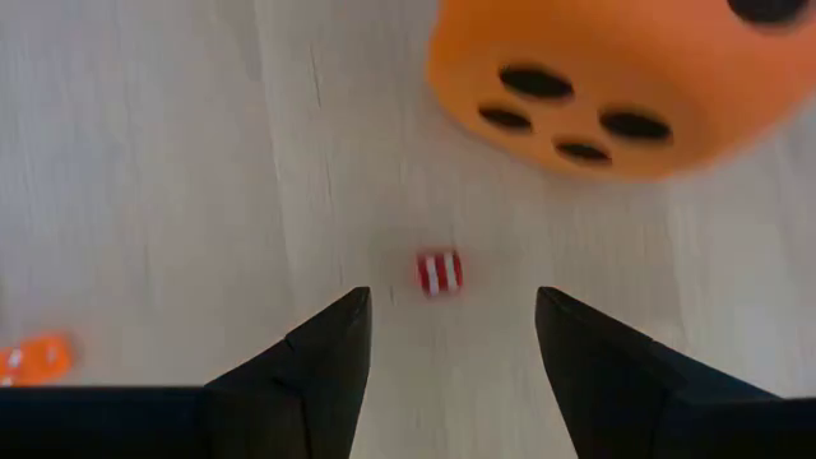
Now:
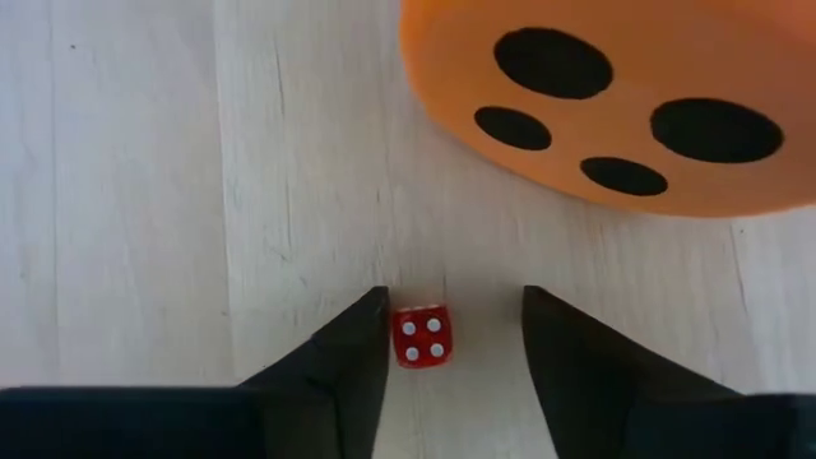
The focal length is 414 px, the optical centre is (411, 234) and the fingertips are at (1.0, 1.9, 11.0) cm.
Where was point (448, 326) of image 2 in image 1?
[458, 265]
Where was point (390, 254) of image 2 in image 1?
[410, 215]
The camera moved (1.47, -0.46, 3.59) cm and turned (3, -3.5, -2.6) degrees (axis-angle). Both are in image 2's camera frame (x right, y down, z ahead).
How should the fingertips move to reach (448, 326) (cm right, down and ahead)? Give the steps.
Match in image 1: (458, 265)
Lens distortion: small
Corrected for the turn = (458, 265) rotated by (-3, 3.5, 2.6) degrees = (482, 290)
Parallax in y = 290 − 326 = -36 px
Pixels from centre = 290 − 234 = 56 px
Depth = (focal length × move down − pixels from centre × move ahead) / parallax = (414 × (-0.46) − 56 × 3.59) / (-36) = (-190.44 − 201.04) / (-36) = -391.48 / (-36) = 10.9 cm
Right of the camera = (x − centre x) × depth / focal length = (448 − 411) × 10.9 / 414 = 1.0 cm
Down from the camera = (y − centre y) × depth / focal length = (326 − 234) × 10.9 / 414 = 2.4 cm
Offset = (right, down, depth) − fingertips = (1.0, 2.4, 10.9) − (1.0, 1.9, 11.0) = (0.0, 0.5, -0.1) cm
Between the fingers? yes
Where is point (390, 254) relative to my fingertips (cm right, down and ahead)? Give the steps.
Match in image 1: (410, 215)
Lens distortion: small
Corrected for the turn = (410, 215) rotated by (-3, 3.5, 2.6) degrees = (436, 237)
Parallax in x = 436 − 390 = 46 px
Pixels from centre = 436 − 411 = 25 px
Depth = (focal length × move right − pixels from centre × move ahead) / parallax = (414 × 1.47 − 25 × 3.59) / 46 = (608.58 − 89.75) / 46 = 518.83 / 46 = 11.3 cm
Right of the camera = (x − centre x) × depth / focal length = (390 − 411) × 11.3 / 414 = -0.6 cm
Down from the camera = (y − centre y) × depth / focal length = (254 − 234) × 11.3 / 414 = 0.5 cm
Offset = (right, down, depth) − fingertips = (-0.6, 0.5, 11.3) − (1.0, 1.9, 11.0) = (-1.6, -1.4, 0.3) cm
Between the fingers? maybe
